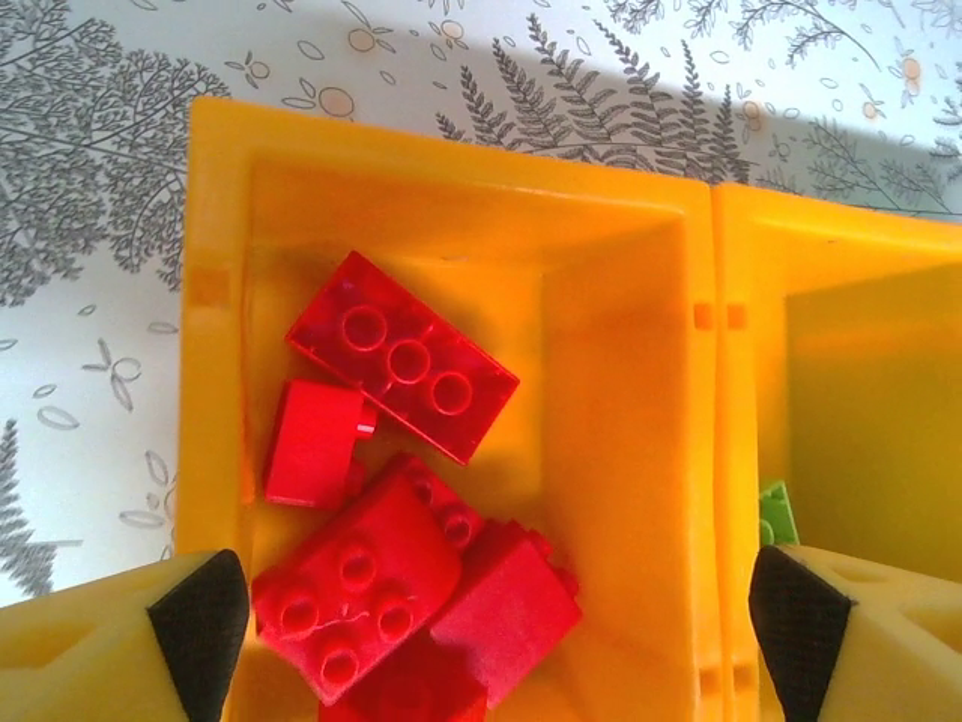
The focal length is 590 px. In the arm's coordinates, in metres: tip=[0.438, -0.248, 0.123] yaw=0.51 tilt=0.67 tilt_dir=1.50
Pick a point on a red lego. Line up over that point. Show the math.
Red lego: at (366, 330)
Where the gripper would land: (397, 514)
Error right in the image ≈ -0.008 m
Error up in the image ≈ 0.049 m
Image right, in the arm's axes = (cos(yaw), sin(yaw)) = (cos(0.51), sin(0.51)) = (0.873, 0.488)
Image up, in the arm's axes = (-sin(yaw), cos(yaw)) = (-0.488, 0.873)
Move = error right * image right + error up * image up = -0.008 * (0.873, 0.488) + 0.049 * (-0.488, 0.873) = (-0.031, 0.039) m
New position = tip + move = (0.438, -0.248) + (-0.031, 0.039) = (0.407, -0.209) m
Length of the move = sqrt((-0.031)^2 + 0.039^2) = 0.050 m
Lined up before moving (within 0.02 m)? 0.050 >= 0.02, so no
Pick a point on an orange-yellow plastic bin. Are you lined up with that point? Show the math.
Orange-yellow plastic bin: at (576, 269)
Where the gripper would land: (397, 514)
Error right in the image ≈ 0.060 m
Error up in the image ≈ 0.072 m
Image right, in the arm's axes = (cos(yaw), sin(yaw)) = (cos(0.51), sin(0.51)) = (0.873, 0.488)
Image up, in the arm's axes = (-sin(yaw), cos(yaw)) = (-0.488, 0.873)
Move = error right * image right + error up * image up = 0.060 * (0.873, 0.488) + 0.072 * (-0.488, 0.873) = (0.017, 0.092) m
New position = tip + move = (0.438, -0.248) + (0.017, 0.092) = (0.455, -0.156) m
Length of the move = sqrt(0.017^2 + 0.092^2) = 0.094 m
Lined up (within 0.02 m)? 0.094 >= 0.02, so no
